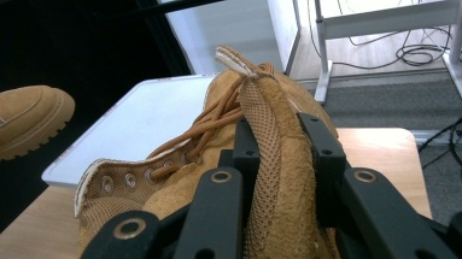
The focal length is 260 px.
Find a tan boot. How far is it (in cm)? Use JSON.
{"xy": [36, 106], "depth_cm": 39.3}
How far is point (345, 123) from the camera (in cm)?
143.5
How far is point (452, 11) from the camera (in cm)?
140.7
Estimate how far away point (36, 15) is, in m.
1.170
